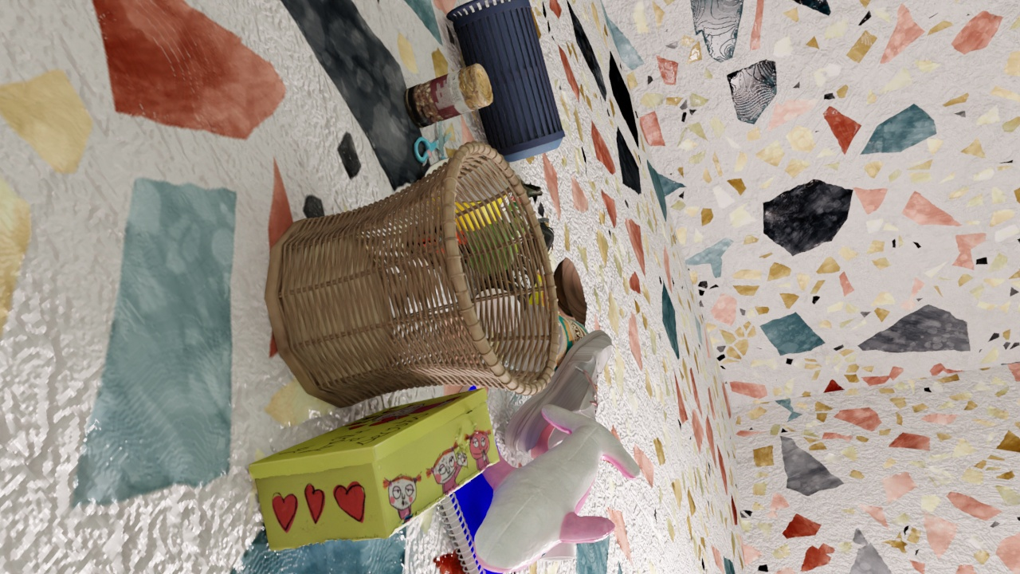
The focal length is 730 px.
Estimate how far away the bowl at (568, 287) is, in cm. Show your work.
Opposite edges: (567, 258), (581, 324)
Real size ≈ 11.5 cm
Size in pixels = √((581 - 567)² + (324 - 258)²) = 67 px
Distance = focal length · real size / size in pixels = 730 · 11.5 / 67 = 125.3 cm
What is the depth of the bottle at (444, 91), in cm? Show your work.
Opposite edges: (407, 110), (490, 82)
Real size ≈ 11.7 cm
Size in pixels = √((490 - 407)² + (110 - 82)²) = 88 px
Distance = focal length · real size / size in pixels = 730 · 11.7 / 88 = 97.1 cm
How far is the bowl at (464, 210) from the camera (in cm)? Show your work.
Opposite edges: (426, 174), (503, 216)
Real size ≈ 11.5 cm
Size in pixels = √((503 - 426)² + (216 - 174)²) = 88 px
Distance = focal length · real size / size in pixels = 730 · 11.5 / 88 = 95.4 cm
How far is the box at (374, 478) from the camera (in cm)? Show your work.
Opposite edges: (260, 513), (494, 436)
Real size ≈ 21.7 cm
Size in pixels = √((494 - 260)² + (513 - 436)²) = 246 px
Distance = focal length · real size / size in pixels = 730 · 21.7 / 246 = 64.4 cm
